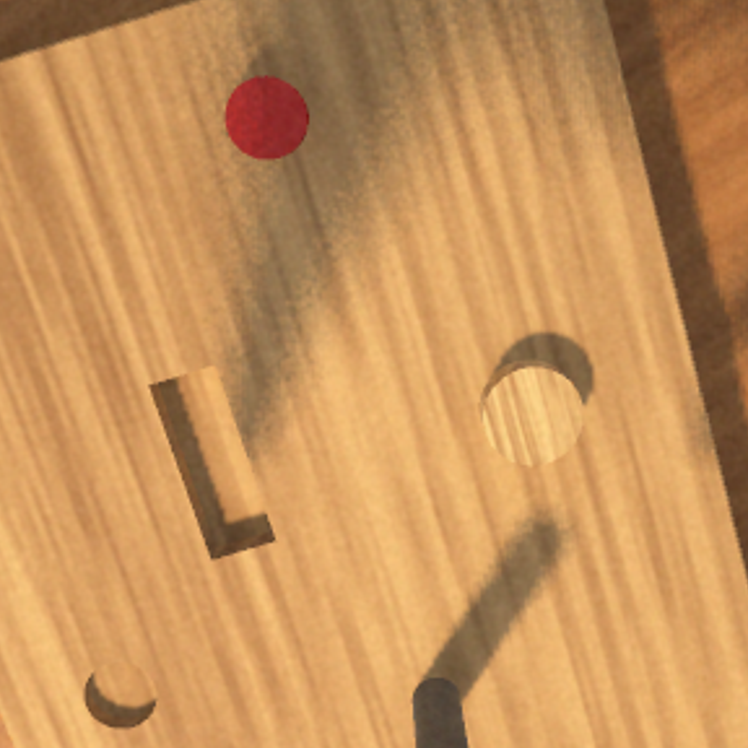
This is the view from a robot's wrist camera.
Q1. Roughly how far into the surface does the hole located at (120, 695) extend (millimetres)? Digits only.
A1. 4

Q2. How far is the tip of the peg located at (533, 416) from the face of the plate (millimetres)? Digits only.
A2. 7

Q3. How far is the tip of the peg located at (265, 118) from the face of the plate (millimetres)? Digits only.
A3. 6

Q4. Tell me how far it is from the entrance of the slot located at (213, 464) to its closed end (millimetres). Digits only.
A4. 7

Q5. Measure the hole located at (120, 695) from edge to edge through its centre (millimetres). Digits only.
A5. 13

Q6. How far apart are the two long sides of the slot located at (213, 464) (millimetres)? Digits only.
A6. 12

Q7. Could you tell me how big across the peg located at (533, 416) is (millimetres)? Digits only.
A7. 16

